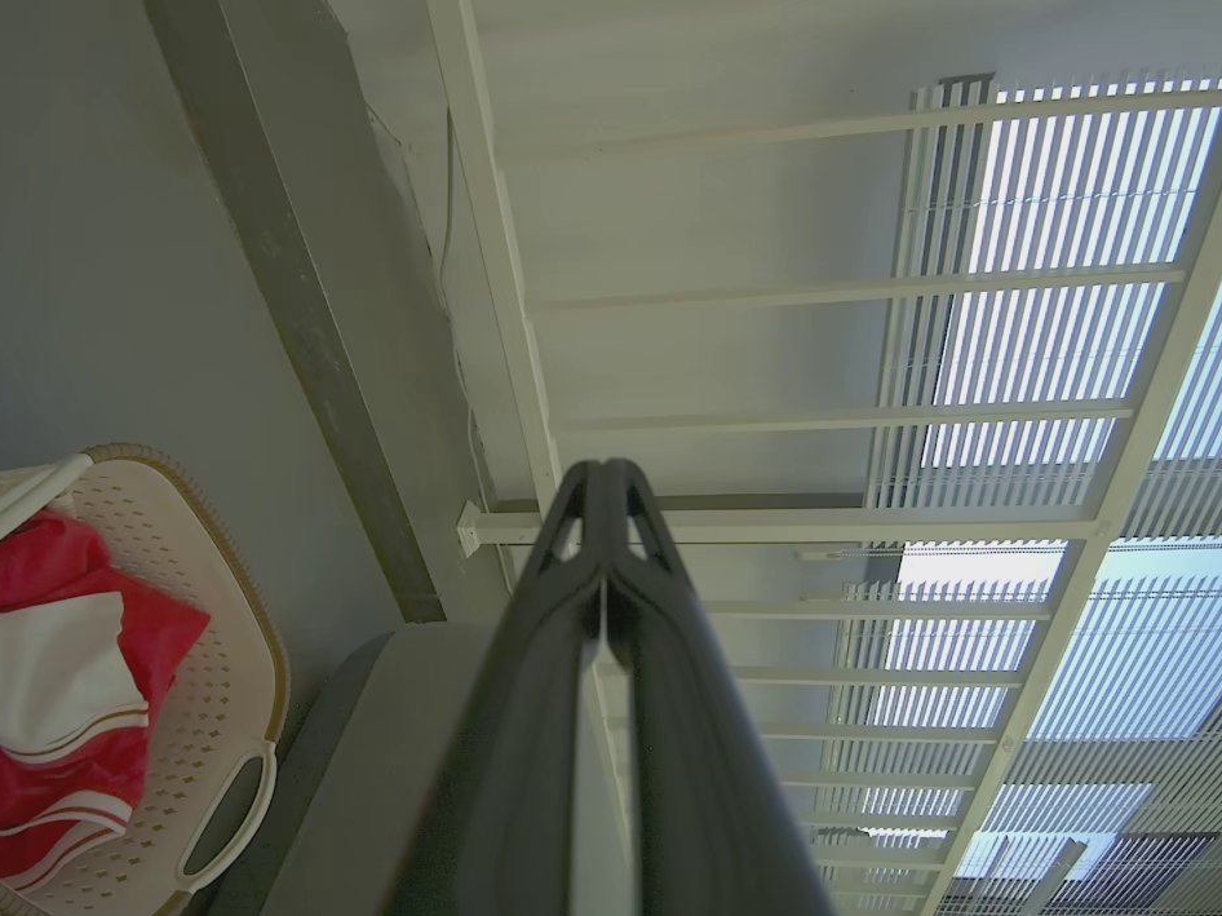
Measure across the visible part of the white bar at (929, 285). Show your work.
True span ~ 83.3 cm
Opposite edges: (530, 311), (1182, 270)
Span in the image = sqrt((1182 - 530)**2 + (311 - 270)**2) = 653 px
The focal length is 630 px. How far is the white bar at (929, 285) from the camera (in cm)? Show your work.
Depth = focal length * true span / span in the image = 630 * 83.3 / 653 = 80.4 cm
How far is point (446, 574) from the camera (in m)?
1.018
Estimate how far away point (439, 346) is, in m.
1.024
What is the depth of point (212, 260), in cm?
63.9
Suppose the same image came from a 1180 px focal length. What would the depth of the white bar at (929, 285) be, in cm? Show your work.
Depth = focal length * true span / span in the image = 1180 * 83.3 / 653 = 150.5 cm
